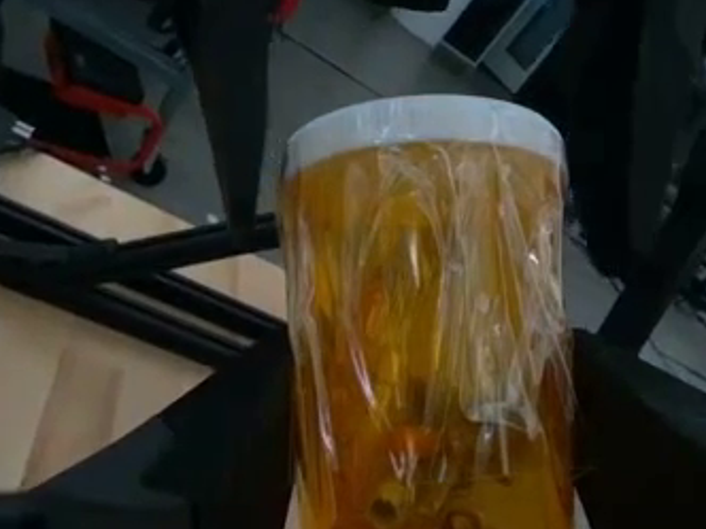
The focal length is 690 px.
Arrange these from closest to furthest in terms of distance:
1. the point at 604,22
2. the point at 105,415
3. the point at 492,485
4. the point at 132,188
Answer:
the point at 492,485, the point at 604,22, the point at 105,415, the point at 132,188

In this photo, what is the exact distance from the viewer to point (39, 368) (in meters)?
0.476

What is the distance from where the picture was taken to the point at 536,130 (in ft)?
0.330

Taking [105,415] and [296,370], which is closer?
[296,370]

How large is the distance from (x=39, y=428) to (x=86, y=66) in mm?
1938

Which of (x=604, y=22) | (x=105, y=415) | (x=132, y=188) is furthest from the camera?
(x=132, y=188)

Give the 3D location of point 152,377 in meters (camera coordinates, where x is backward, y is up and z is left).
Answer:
(-0.535, -0.086, 0.154)

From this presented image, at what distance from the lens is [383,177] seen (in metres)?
0.097

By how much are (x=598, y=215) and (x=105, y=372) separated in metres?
0.454

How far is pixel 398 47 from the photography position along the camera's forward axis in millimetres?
5979

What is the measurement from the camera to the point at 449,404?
3.53 inches

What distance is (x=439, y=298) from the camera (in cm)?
9.2

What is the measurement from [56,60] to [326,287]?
229.1 cm

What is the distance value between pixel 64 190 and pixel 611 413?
62.6cm

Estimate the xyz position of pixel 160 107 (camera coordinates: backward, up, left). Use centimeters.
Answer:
(-234.2, 53.5, 65.3)

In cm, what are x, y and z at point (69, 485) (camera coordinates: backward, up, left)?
(-6.1, -1.9, 2.5)

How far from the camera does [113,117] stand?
225.7 centimetres

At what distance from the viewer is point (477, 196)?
0.094 metres

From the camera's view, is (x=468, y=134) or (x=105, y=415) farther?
(x=105, y=415)

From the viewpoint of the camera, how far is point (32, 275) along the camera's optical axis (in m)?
0.509

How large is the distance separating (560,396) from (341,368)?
0.031m

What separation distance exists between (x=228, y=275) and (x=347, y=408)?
0.603 meters

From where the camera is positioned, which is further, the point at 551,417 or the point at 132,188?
the point at 132,188
